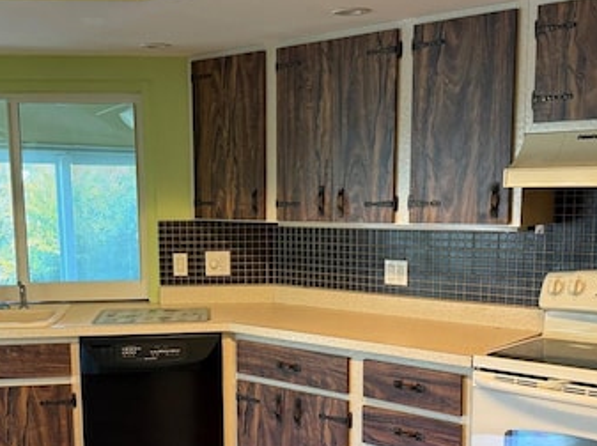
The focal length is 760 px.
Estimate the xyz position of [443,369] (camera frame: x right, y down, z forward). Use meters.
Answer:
(0.49, 0.50, 2.59)

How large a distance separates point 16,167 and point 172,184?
75cm

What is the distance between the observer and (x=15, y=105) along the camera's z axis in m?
3.64

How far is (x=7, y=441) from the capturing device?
3083mm

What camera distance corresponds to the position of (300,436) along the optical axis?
2985 millimetres

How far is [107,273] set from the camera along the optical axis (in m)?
3.72

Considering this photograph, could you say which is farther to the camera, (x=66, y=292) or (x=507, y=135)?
(x=66, y=292)

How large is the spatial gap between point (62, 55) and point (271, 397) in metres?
1.88

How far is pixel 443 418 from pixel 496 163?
36.5 inches

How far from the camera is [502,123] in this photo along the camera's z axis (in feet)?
9.17

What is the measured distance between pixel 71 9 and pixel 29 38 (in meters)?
0.57

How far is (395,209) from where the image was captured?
3073mm

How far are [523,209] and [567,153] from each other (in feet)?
0.87

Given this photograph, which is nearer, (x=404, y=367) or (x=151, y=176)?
(x=404, y=367)

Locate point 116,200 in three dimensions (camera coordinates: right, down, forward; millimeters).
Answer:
(-892, -106, 3724)

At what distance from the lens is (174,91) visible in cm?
370

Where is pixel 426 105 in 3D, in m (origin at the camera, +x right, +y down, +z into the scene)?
(0.48, -0.44, 2.98)

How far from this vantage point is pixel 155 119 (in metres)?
3.70

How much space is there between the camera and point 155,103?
12.2 feet

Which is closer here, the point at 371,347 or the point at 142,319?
the point at 371,347

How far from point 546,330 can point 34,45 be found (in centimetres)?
243
